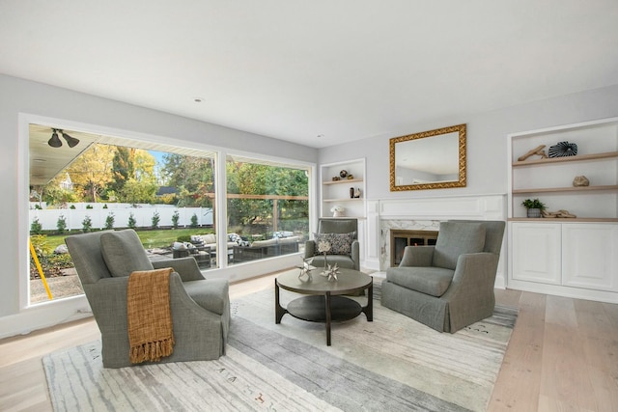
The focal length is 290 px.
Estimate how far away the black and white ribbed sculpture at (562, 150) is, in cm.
352.3
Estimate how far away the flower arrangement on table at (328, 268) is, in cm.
271.6
